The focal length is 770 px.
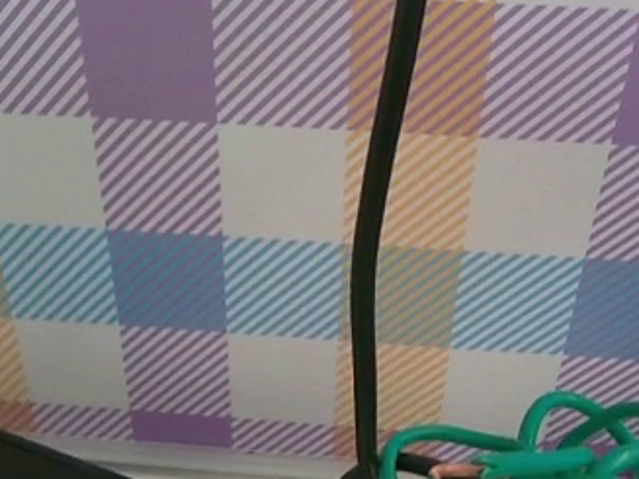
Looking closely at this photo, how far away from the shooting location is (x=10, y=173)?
1.816 ft

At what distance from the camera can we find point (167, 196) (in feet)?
1.814

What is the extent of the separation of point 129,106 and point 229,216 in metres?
0.103

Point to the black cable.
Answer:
(366, 274)

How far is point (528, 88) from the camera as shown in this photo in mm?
493

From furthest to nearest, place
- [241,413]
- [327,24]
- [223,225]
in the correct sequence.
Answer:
[241,413] → [223,225] → [327,24]

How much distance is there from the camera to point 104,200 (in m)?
0.559

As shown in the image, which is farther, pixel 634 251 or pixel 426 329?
pixel 426 329

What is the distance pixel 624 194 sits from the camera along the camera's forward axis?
1.716 feet

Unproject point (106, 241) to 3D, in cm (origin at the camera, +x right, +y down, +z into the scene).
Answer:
(-15.9, 0.2, 57.6)

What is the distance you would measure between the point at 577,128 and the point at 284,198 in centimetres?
20.4

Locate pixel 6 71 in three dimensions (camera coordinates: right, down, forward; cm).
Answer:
(-20.9, -11.2, 51.5)

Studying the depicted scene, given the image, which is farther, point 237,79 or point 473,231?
point 473,231

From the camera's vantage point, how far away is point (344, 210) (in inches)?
21.53

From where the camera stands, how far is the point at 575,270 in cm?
55.5

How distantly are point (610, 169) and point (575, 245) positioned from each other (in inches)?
2.41

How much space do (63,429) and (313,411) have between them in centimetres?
22.4

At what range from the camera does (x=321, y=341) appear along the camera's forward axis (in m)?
0.605
